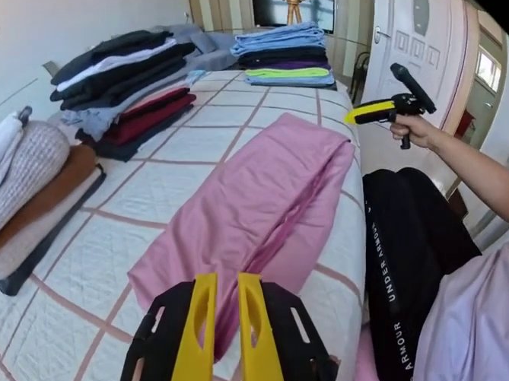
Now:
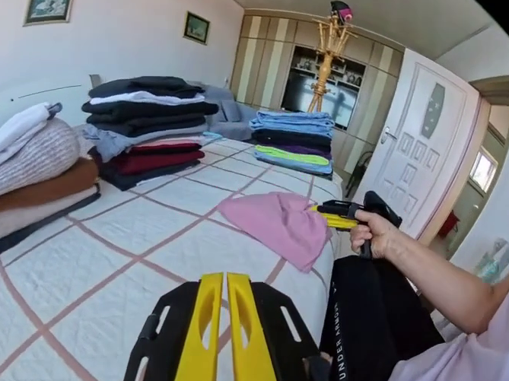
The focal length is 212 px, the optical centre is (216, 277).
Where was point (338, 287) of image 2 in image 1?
[373, 207]
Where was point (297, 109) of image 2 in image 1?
[274, 22]
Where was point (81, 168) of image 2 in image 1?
[76, 157]
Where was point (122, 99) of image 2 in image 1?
[90, 73]
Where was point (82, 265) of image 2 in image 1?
[117, 251]
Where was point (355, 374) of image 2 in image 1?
[405, 293]
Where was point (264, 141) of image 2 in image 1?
[253, 64]
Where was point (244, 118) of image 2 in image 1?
[220, 45]
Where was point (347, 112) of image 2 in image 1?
[328, 15]
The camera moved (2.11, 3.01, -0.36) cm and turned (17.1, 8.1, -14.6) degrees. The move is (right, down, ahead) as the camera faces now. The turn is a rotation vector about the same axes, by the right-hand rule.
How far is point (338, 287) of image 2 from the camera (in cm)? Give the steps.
Same point in image 1: (373, 207)
Lens distortion: too large to triangulate
Depth ≈ 52.5 cm
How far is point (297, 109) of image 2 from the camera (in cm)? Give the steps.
Same point in image 1: (274, 22)
Lens distortion: too large to triangulate
Depth ≈ 301.5 cm
